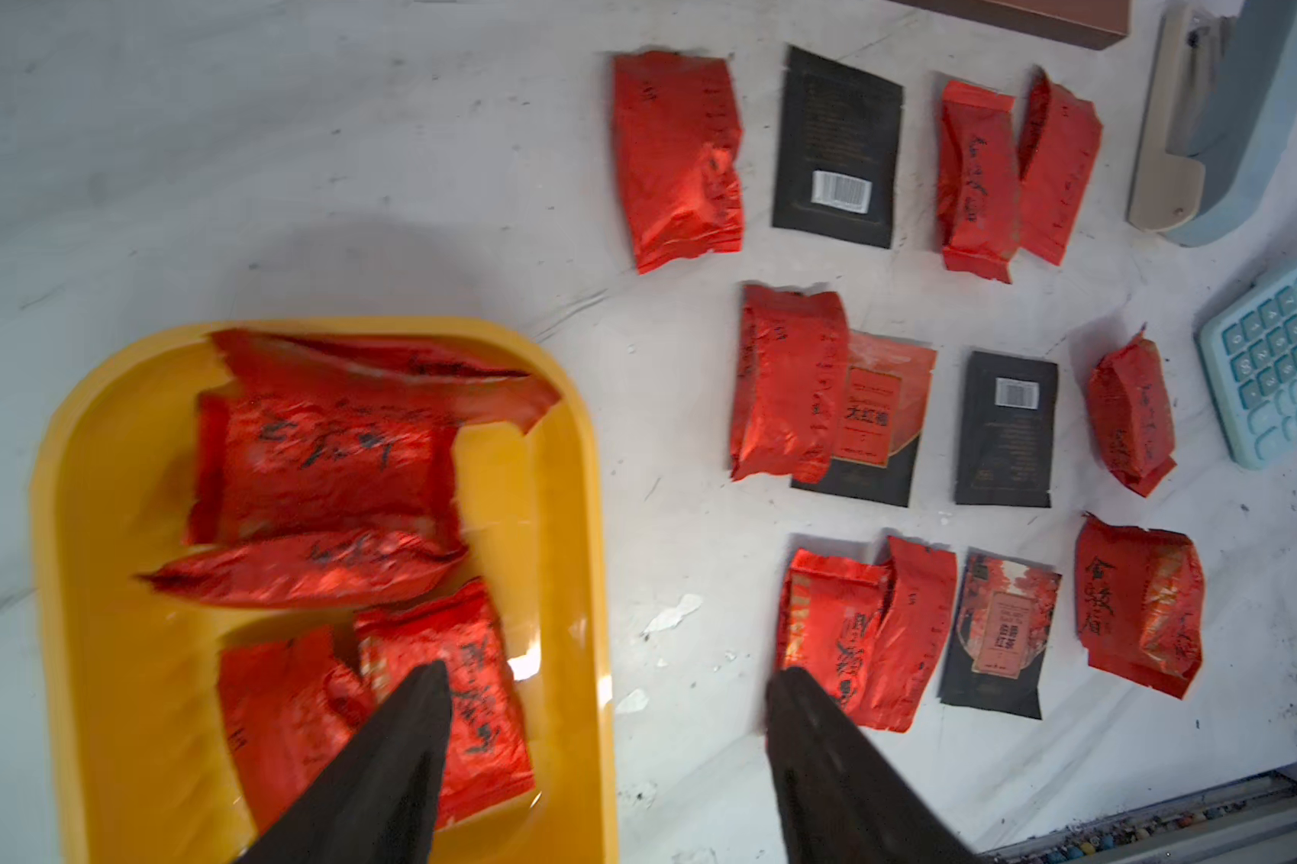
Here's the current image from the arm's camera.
For the shortest reach from an image edge to the shallow yellow plastic storage box at (151,806), should the arm enter from the left or right edge?
Left
Suppose I mirror this picture across its horizontal axis. Would the shallow yellow plastic storage box at (151,806) then appear on the left or right?
Left
